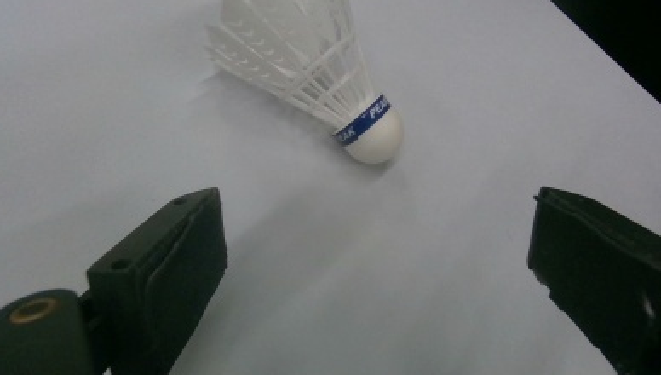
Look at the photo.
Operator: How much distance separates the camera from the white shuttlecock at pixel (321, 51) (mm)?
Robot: 130mm
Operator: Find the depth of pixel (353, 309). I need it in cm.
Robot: 13.4cm
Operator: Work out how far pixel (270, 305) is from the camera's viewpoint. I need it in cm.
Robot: 12.6cm
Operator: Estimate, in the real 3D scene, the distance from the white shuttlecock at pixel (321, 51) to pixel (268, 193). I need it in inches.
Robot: 2.2in
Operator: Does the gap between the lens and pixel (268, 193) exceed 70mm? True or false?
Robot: True
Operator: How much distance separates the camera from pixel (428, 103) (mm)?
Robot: 189mm
